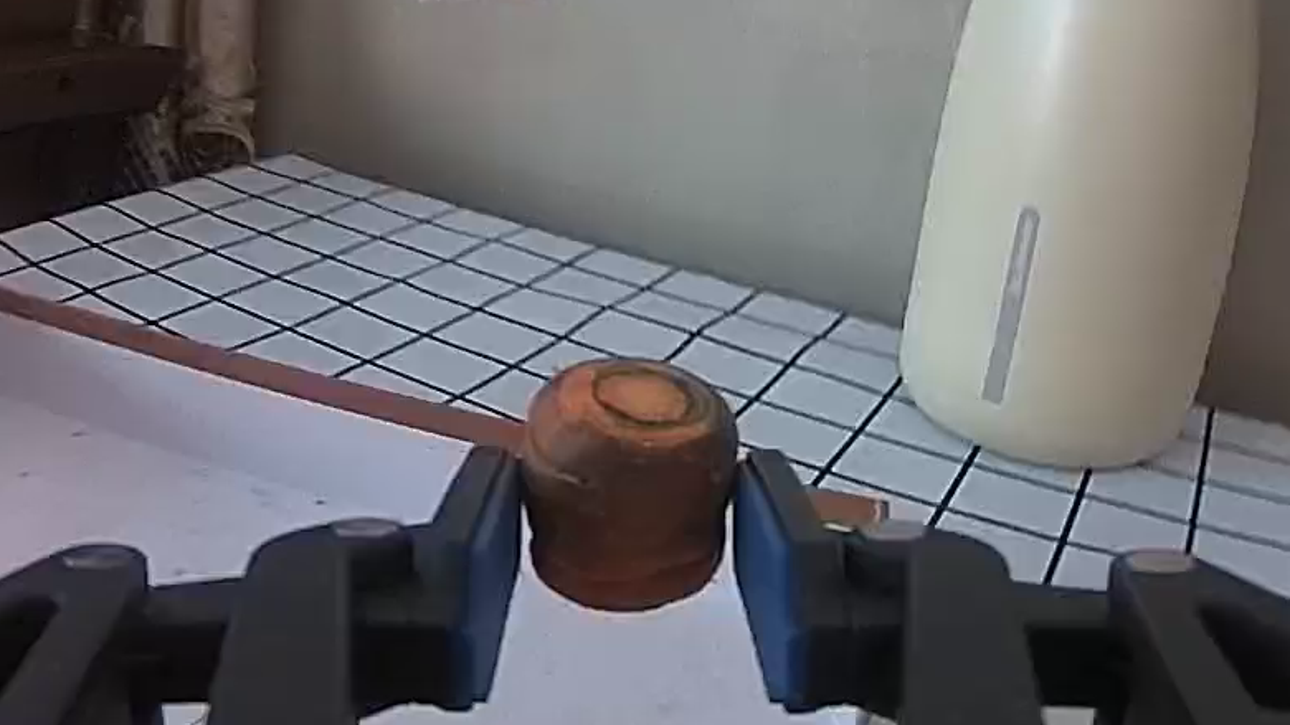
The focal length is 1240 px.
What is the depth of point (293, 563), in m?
0.091
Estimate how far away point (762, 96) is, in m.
0.666
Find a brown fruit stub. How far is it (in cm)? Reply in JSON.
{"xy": [630, 471], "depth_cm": 13.3}
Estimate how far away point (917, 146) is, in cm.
62.7
